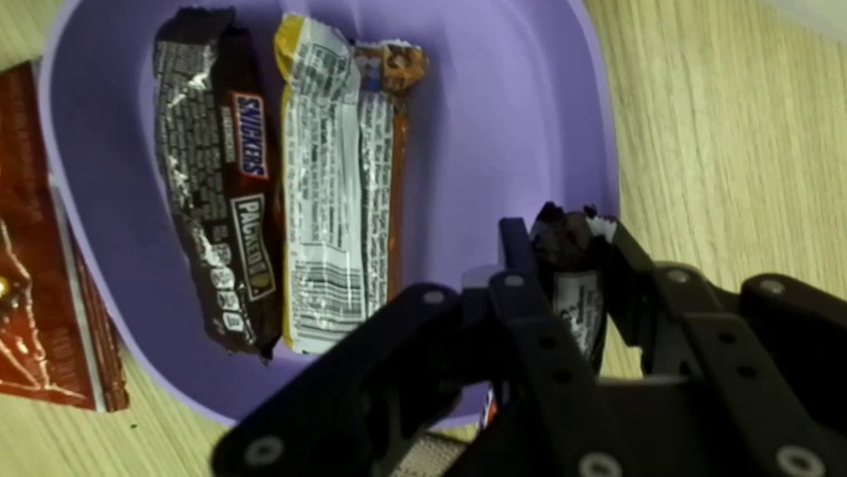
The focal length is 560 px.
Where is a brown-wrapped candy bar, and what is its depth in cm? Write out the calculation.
Pixel: (214, 137)
Edge pixels: (184, 8), (262, 357)
Span in pixels = √((262 − 184)² + (357 − 8)²) = 358 px
True span ≈ 12.3 cm
Depth = focal length × true span ÷ span in pixels = 560 × 12.3 ÷ 358 = 19.2 cm
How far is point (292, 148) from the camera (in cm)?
18.2
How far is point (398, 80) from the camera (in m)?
0.18
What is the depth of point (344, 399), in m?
0.09
